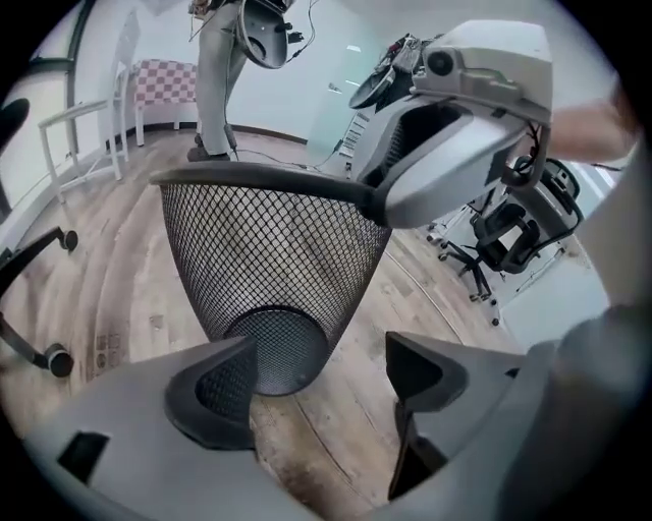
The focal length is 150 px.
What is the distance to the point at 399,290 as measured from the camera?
571 mm

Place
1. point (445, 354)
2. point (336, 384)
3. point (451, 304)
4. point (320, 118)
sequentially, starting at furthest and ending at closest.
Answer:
point (320, 118), point (451, 304), point (336, 384), point (445, 354)

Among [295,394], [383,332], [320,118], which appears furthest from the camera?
[320,118]

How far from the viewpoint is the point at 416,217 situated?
0.230ft

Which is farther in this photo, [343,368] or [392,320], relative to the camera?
[392,320]

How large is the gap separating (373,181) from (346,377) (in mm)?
375

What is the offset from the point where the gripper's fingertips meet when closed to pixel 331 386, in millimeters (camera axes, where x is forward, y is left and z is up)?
(163, -11, -211)

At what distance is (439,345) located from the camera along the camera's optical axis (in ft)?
0.135

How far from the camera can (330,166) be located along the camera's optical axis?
1.610 m

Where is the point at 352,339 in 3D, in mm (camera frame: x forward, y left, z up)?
(366, -78, -200)

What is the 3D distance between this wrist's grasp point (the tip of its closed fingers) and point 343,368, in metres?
0.278

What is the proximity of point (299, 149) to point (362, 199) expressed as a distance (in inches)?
89.17

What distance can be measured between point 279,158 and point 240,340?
1.511m

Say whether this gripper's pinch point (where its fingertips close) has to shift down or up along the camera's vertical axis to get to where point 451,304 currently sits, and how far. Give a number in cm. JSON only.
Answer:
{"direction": "down", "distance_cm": 18.1}

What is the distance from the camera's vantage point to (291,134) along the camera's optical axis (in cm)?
203.2

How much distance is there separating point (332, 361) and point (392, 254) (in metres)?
0.603

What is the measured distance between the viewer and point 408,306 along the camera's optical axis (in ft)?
1.726

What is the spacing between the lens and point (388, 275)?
0.611m

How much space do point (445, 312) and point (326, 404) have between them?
0.682 meters

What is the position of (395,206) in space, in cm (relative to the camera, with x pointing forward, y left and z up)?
(6.8, -3.5, 2.7)

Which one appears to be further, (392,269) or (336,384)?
(392,269)

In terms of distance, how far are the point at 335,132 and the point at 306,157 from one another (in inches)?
49.58

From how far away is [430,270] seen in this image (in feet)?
2.700

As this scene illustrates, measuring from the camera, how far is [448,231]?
126.8 cm

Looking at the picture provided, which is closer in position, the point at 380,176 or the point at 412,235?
the point at 380,176

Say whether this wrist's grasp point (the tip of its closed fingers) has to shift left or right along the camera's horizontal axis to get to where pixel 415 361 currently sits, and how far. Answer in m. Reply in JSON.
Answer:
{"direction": "right", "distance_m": 0.024}

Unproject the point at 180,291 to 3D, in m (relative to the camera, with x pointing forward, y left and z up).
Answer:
(0.274, 0.324, -0.069)
